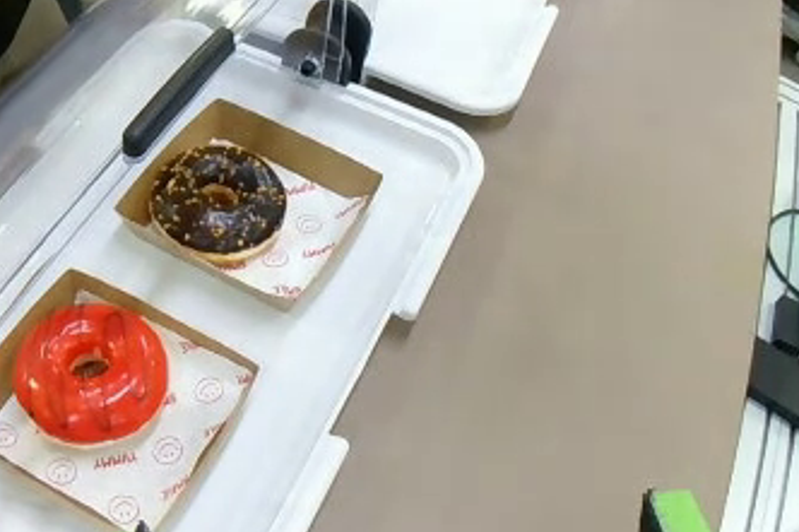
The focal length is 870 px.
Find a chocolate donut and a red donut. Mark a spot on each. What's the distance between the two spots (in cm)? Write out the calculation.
Chocolate donut: pixel (220, 198), depth ≈ 59.2 cm
Red donut: pixel (90, 369), depth ≈ 50.5 cm
Difference in the image plane ≈ 12.8 cm
Depth difference = 59.2 − 50.5 = 8.7 cm
Distance = √(difference in the image plane² + depth difference²) = √(12.8² + 8.7²) = 15.5 cm
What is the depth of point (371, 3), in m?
0.715
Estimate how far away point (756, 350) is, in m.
0.769
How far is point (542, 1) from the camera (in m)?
0.786
